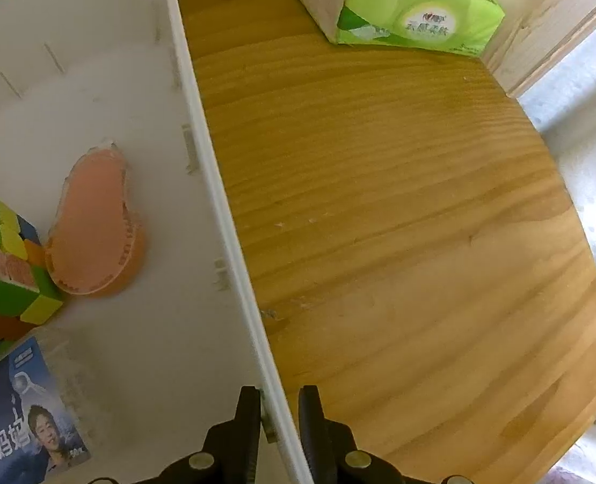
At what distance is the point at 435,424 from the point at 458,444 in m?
0.02

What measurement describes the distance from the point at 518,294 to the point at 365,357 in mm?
95

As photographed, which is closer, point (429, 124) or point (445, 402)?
point (445, 402)

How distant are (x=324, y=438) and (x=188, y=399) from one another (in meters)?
0.07

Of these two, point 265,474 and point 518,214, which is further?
point 518,214

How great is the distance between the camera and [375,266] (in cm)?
14.3

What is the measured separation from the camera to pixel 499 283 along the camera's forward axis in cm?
14.9

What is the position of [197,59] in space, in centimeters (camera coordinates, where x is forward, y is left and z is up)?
(17.0, 5.6, 11.1)

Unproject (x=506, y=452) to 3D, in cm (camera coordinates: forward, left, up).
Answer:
(12.3, -11.4, -10.3)

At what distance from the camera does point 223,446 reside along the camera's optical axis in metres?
0.07

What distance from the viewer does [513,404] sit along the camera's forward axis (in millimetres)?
131

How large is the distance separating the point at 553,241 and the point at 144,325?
0.766 ft

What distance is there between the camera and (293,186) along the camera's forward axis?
0.492ft

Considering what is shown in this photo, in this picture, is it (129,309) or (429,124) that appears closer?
(129,309)

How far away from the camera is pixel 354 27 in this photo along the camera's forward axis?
166 millimetres

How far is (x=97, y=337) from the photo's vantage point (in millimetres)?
125

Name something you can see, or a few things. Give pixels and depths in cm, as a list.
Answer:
- blue card pack (17, 420): 8.3 cm

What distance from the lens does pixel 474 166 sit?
0.554ft
